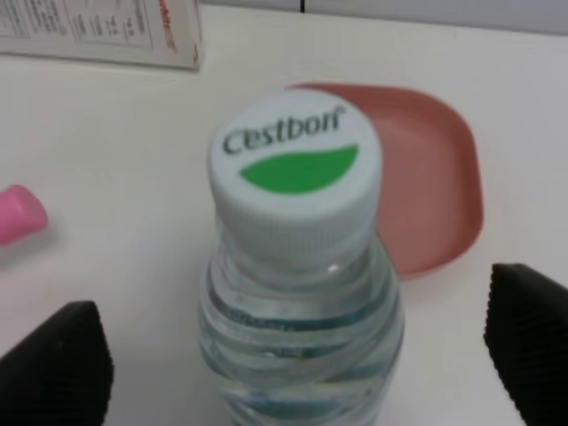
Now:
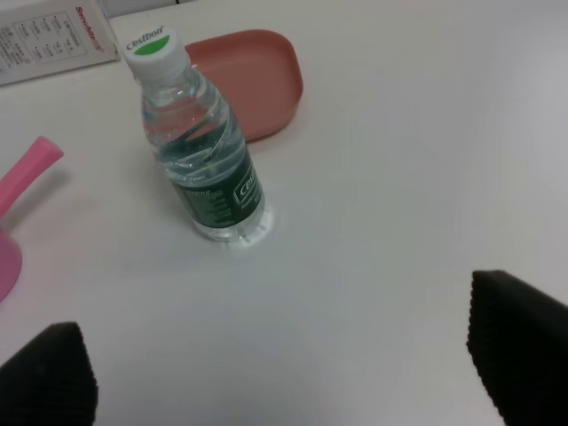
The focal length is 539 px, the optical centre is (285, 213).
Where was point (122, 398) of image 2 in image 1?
out of view
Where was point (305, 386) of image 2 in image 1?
out of view
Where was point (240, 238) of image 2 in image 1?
out of view
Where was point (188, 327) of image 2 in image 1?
out of view
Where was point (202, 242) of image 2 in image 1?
out of view
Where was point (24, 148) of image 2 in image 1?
out of view
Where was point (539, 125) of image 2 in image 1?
out of view
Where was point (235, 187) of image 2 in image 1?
out of view
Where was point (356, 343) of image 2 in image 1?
out of view
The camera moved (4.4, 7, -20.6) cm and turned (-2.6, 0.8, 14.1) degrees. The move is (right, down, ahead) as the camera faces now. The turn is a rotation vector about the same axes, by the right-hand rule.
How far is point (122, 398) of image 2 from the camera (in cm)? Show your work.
In image 1: out of view, so can't triangulate
Depth by eye ≈ 32.3 cm
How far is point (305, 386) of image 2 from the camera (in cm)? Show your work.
In image 1: out of view, so can't triangulate
Depth by eye ≈ 31.0 cm
